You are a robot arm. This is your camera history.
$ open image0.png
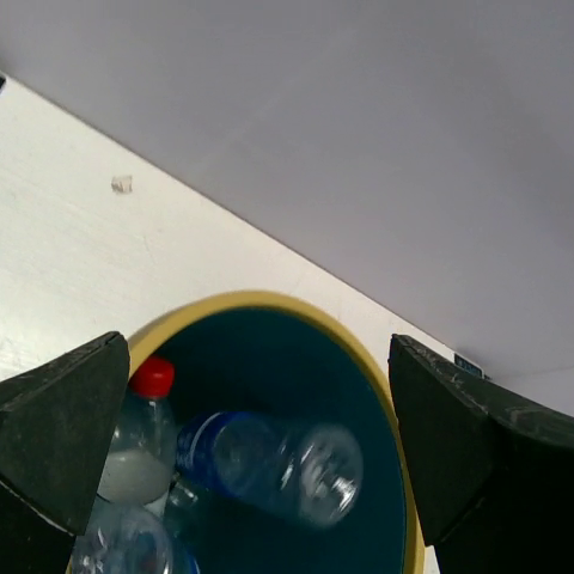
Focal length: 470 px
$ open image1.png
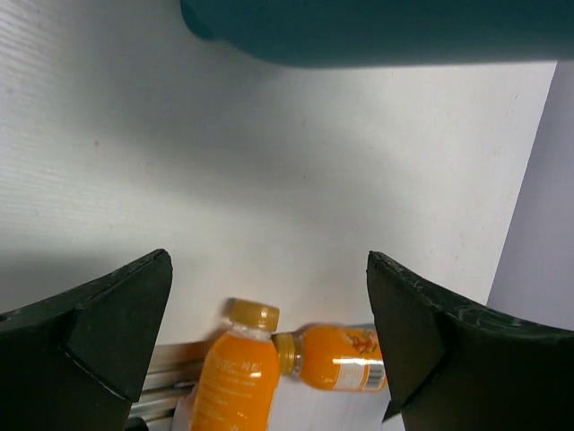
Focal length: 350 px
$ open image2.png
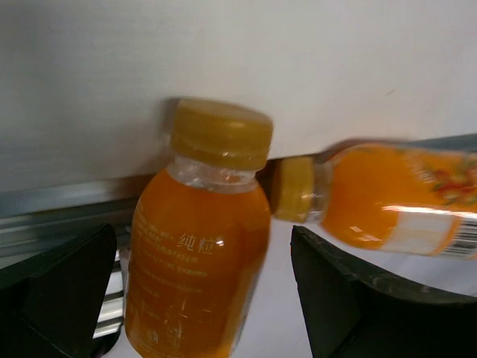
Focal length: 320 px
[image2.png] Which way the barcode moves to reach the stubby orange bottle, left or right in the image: left.
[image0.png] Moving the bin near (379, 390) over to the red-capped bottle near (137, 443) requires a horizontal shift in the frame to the left.
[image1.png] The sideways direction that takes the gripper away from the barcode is left.
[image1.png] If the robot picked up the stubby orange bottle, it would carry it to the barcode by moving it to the right in the frame.
